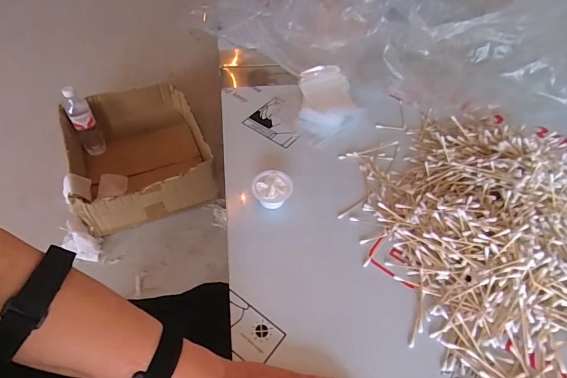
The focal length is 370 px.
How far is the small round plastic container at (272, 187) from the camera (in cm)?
50.9
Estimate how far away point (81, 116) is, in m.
1.081
